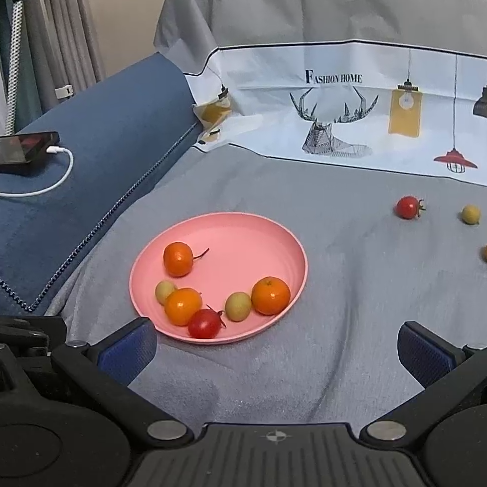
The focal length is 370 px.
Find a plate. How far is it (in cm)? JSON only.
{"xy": [249, 245], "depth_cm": 46.1}
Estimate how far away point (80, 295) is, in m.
0.37
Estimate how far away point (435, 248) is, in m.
0.45
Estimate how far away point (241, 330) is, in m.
0.36
